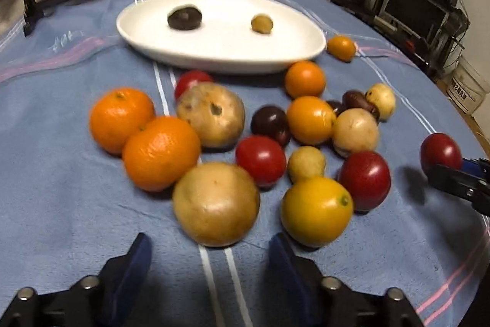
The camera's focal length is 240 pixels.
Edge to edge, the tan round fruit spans 0.042 m.
